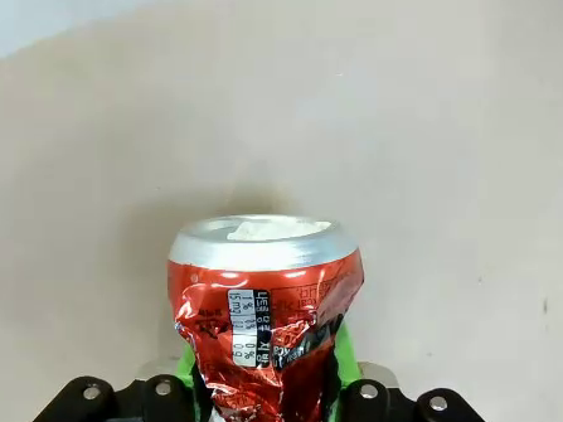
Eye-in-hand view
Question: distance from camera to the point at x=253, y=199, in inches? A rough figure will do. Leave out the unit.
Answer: 6

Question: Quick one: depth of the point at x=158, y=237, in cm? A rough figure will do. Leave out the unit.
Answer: 14

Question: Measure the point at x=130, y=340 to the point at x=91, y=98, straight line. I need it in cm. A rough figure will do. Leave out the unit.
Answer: 8

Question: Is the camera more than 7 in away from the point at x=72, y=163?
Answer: no

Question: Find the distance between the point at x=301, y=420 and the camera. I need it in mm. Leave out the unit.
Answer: 116

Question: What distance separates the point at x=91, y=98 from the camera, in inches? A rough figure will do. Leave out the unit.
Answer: 5

